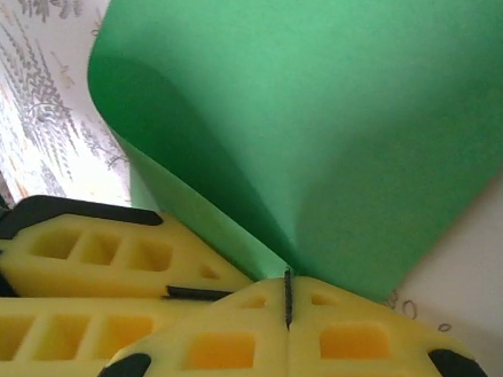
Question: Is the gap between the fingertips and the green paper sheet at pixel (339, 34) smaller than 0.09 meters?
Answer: yes

